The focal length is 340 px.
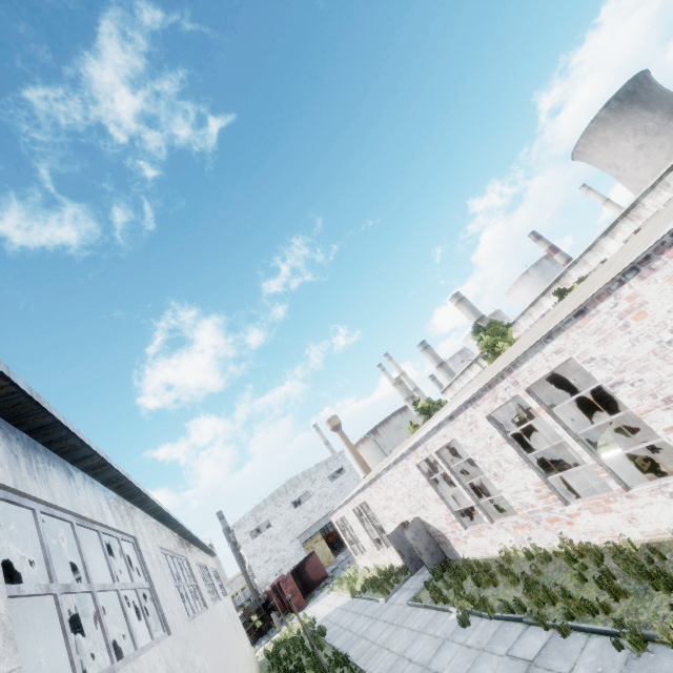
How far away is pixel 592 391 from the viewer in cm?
1869

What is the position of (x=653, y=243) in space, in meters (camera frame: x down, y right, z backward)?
(-1.63, 5.55, -5.89)

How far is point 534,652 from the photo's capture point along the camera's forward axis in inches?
291

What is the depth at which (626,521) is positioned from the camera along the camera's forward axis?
8.41 m

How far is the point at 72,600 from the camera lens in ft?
43.7

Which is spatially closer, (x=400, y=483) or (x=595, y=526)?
(x=595, y=526)

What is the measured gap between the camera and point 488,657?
837 cm

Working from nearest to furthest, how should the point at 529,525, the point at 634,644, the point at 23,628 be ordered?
the point at 634,644 < the point at 529,525 < the point at 23,628

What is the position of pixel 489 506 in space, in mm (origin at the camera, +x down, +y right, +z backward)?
(7152, 6444, -14172)

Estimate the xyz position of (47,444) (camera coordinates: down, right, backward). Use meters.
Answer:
(1.60, -4.29, -5.00)

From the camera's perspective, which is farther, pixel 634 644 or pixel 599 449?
pixel 599 449

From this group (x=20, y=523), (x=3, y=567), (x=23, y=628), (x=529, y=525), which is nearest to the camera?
(x=20, y=523)

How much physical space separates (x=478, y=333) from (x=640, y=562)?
2450 centimetres

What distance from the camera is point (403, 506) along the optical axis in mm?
17969

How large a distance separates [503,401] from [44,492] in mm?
10446

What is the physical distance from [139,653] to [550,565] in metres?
10.8

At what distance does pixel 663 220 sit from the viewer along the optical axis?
771cm

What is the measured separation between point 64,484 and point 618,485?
11531 millimetres

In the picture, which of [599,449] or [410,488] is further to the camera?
[410,488]

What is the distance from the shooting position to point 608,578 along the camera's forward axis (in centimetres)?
735

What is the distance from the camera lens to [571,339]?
25.6ft

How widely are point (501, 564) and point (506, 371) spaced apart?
721cm

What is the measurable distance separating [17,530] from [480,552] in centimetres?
1516
